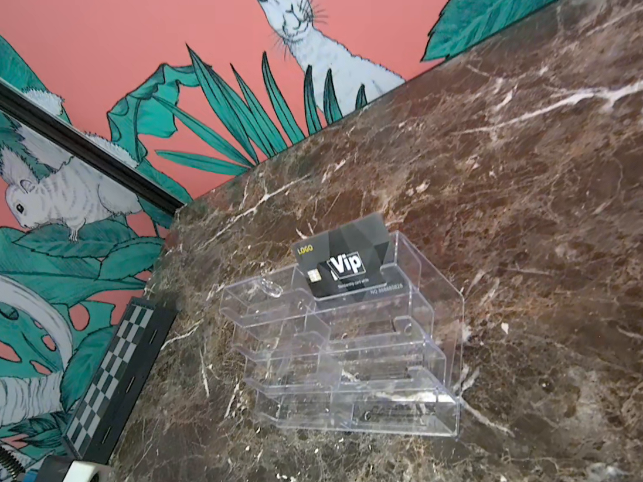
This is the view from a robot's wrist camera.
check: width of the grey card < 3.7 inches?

Yep

